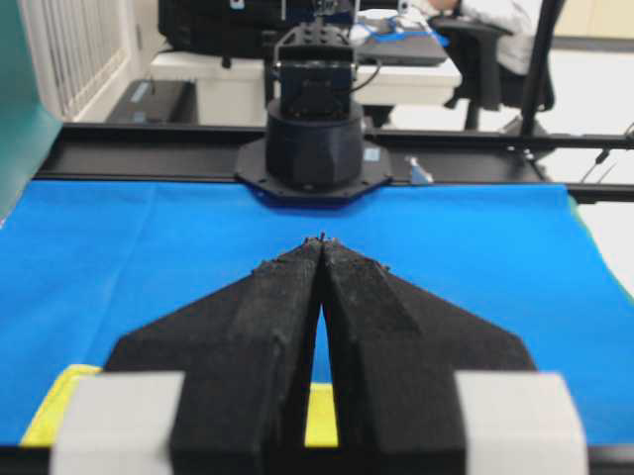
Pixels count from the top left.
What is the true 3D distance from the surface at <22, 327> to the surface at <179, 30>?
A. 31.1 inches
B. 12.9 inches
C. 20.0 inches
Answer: A
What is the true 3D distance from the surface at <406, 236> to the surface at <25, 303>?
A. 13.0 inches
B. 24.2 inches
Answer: A
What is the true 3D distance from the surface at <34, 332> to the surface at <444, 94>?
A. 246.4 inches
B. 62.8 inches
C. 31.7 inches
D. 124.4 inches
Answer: C
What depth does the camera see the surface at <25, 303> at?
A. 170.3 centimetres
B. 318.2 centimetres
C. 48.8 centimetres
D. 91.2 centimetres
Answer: C
